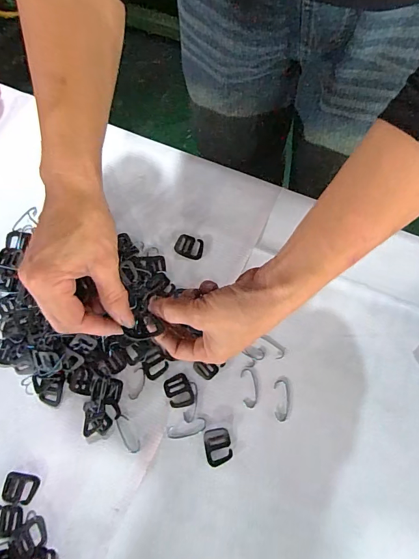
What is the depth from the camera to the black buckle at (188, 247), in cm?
42.5
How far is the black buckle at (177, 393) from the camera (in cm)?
37.3
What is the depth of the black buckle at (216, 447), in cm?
35.5
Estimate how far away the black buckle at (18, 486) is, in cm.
35.0
